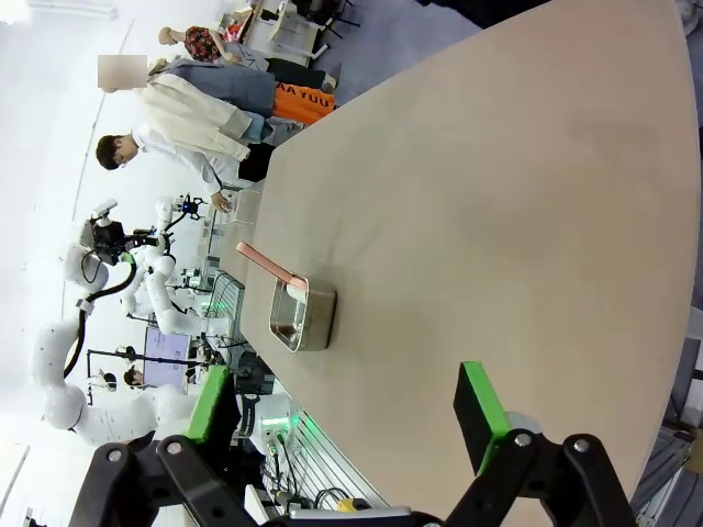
<question>How far does the spot at pixel (x=662, y=174) lie from the point of view of this shot (centimetres)?</question>
<answer>22.3 cm</answer>
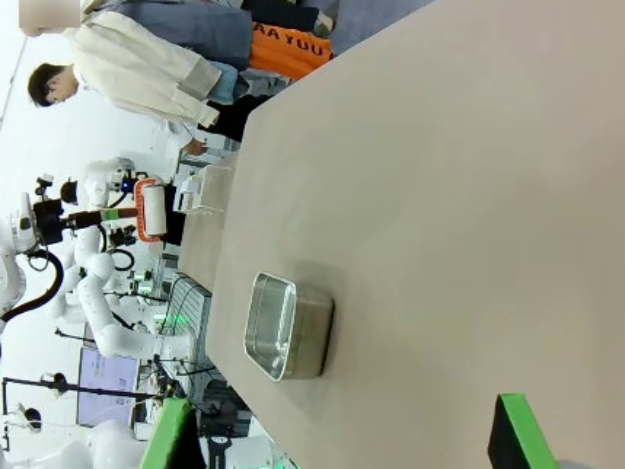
<question>How far does the spot at pixel (x=525, y=300) lie from the point of view of this shot (centimetres)?</question>
<answer>36.4 cm</answer>
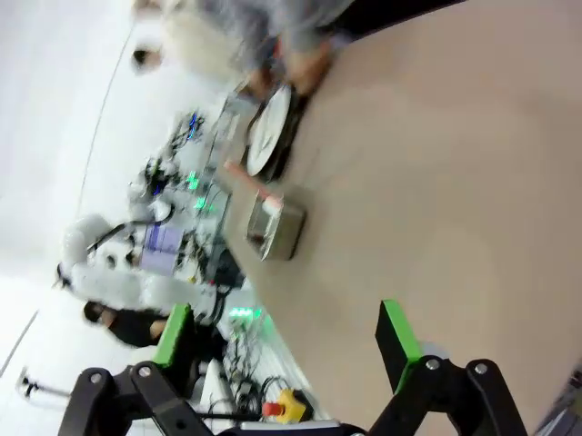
<question>How far does the spot at pixel (x=247, y=355) lie from the point of view of this shot (centimetres)?</question>
<answer>108.1 cm</answer>
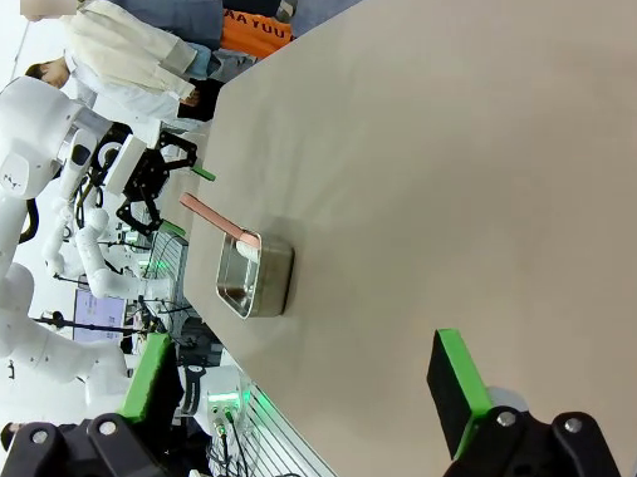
<question>How far does the spot at pixel (x=630, y=439) lie from the point of view of this shot (centimetres)?</question>
<answer>21.5 cm</answer>
